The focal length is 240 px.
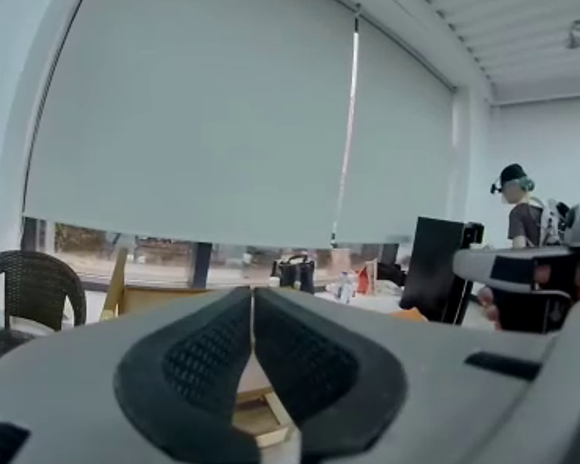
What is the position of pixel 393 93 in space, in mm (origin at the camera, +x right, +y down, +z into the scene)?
(928, -1115, 1747)

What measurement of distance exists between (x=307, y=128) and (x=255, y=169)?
42.8 centimetres

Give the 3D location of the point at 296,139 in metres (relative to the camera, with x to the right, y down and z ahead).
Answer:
(0.047, -0.533, 1.311)

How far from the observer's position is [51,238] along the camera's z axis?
98.0cm

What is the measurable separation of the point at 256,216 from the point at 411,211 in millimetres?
1571

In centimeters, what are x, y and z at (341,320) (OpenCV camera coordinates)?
(1.9, 3.2, 8.9)

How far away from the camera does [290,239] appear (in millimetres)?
1445

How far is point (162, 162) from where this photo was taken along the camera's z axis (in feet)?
3.150

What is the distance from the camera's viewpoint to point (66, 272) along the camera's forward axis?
25.72 inches

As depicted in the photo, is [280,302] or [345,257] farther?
[345,257]

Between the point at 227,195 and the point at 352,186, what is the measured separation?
0.911m

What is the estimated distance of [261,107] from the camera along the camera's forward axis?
115.0 cm

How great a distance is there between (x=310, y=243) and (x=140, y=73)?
1.351 meters

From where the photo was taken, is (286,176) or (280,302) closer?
(280,302)

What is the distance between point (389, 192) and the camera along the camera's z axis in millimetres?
1905

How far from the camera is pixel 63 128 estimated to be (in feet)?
2.220

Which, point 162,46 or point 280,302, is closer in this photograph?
point 280,302

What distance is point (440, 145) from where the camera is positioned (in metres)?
2.350

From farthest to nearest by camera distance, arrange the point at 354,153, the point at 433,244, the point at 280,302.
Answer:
the point at 433,244 > the point at 354,153 > the point at 280,302

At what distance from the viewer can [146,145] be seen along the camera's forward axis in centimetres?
90.0

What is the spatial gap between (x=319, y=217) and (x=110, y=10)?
1.668m

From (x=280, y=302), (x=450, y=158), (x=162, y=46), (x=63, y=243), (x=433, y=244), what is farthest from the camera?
(x=450, y=158)

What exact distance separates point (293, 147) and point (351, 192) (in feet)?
1.888
